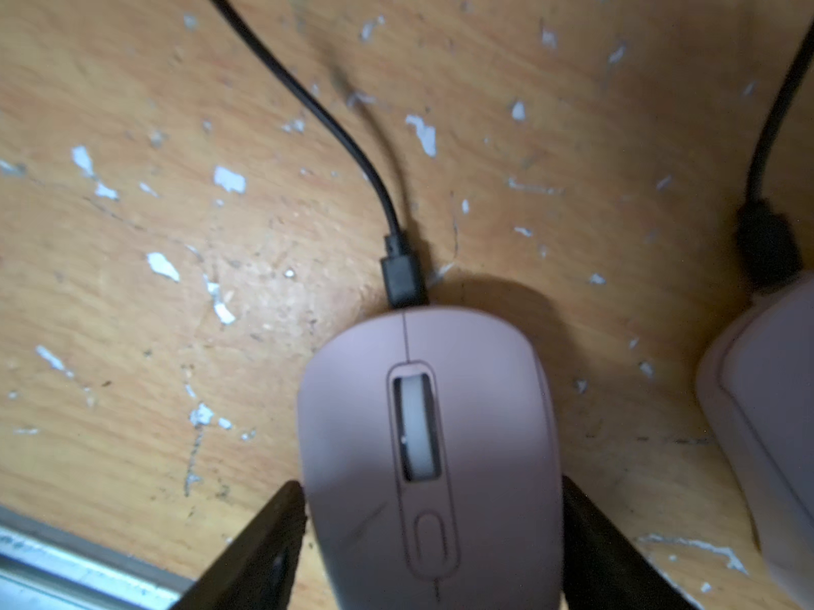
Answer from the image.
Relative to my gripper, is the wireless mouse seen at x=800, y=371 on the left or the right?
right
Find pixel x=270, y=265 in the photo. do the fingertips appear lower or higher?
lower
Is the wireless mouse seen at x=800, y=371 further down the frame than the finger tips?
no
